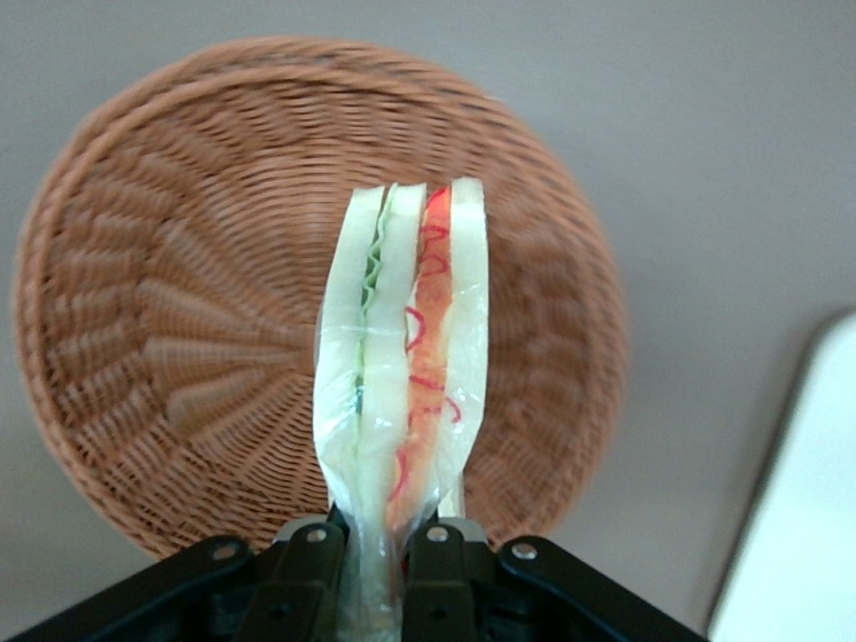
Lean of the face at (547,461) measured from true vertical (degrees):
29
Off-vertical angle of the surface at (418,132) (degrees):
26
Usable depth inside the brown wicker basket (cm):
5.1
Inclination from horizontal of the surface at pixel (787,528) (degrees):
1
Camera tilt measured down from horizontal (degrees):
75
